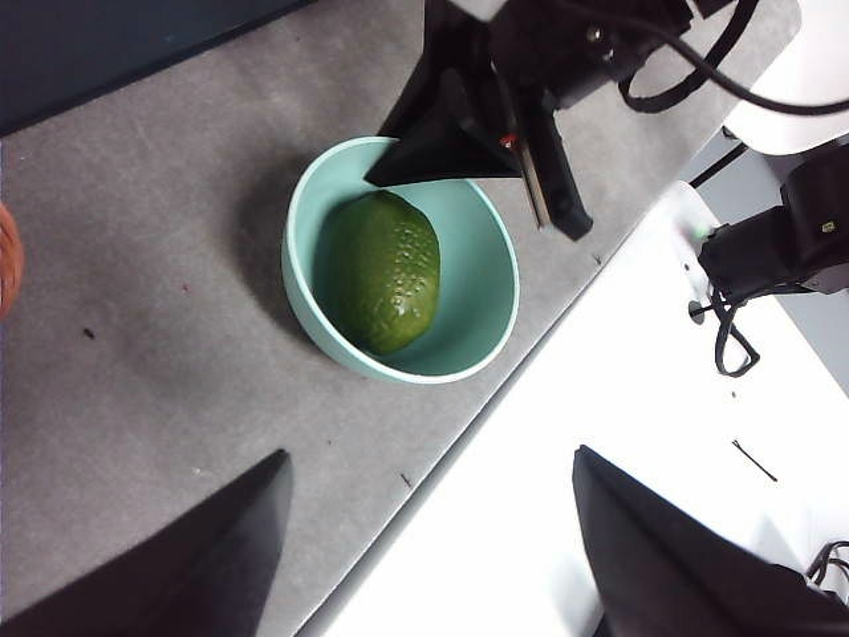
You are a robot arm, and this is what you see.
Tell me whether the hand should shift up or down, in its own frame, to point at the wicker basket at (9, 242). Up.
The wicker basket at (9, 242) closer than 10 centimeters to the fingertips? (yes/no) No.
